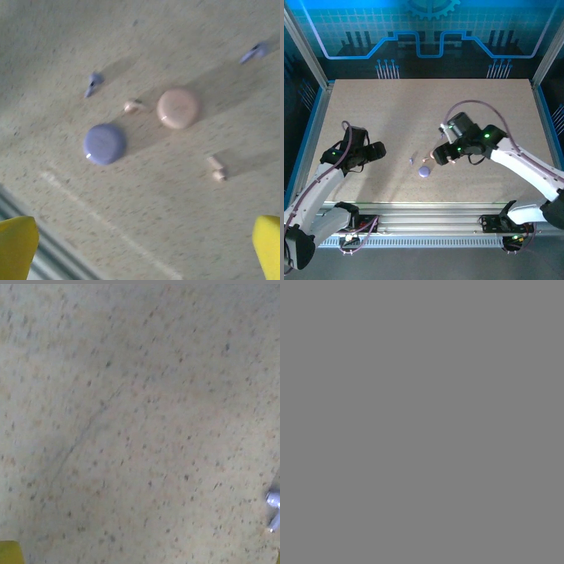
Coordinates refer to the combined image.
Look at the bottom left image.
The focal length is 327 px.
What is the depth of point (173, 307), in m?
0.24
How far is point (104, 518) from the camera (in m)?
0.22
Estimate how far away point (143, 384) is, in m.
0.23
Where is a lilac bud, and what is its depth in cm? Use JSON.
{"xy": [279, 506], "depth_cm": 24.6}
